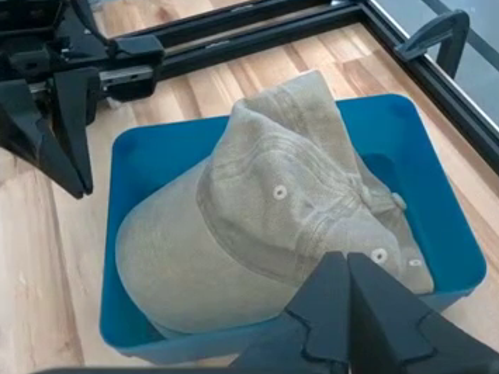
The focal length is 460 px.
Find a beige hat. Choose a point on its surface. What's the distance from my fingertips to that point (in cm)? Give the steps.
Where the fingertips would meet: at (347, 272), depth ≈ 10.9 cm
Beige hat: at (283, 200), depth ≈ 25.3 cm
Forward = object depth - fingertip depth = 25.3 - 10.9 = 14.4 cm
Right of the fingertips ≈ -2.2 cm
Down from the fingertips ≈ -1.5 cm
Straight-line distance = √(forward² + right² + down²) = √(14.4² + (-2.2)² + (-1.5)²) = 14.6 cm
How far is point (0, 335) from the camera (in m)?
0.35
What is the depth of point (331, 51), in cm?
53.9
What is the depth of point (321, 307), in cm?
7.5
